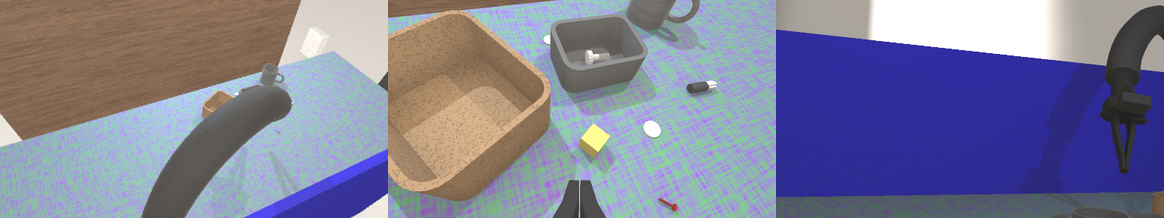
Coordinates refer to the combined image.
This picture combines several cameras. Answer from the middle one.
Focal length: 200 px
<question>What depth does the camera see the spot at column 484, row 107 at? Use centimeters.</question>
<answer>Maybe 23.3 centimeters.</answer>
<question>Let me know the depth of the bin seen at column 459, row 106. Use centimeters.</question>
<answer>I'd estimate 23.0 centimeters.</answer>
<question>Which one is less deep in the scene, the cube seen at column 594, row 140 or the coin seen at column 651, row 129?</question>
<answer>Looks like the cube.</answer>
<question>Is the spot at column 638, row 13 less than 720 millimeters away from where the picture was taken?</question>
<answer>Yes</answer>
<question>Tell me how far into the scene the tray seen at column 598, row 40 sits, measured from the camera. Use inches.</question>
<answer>Estimated at 12.2 inches.</answer>
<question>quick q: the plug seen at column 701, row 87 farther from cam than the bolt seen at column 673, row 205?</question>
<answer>Yes</answer>
